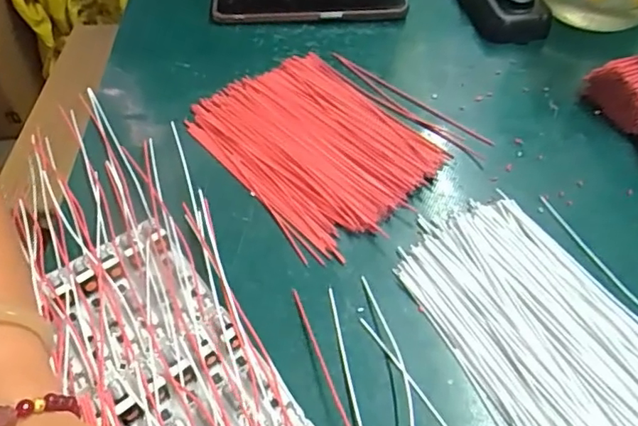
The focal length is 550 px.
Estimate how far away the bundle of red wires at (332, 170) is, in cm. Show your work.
Endpoints: (242, 78), (379, 229)
True span: about 13.8 cm
Span in pixels = sqrt((379 - 242)^2 + (229 - 78)^2) = 204 px
Distance = focal length * true span / span in pixels = 550 * 13.8 / 204 = 37.2 cm
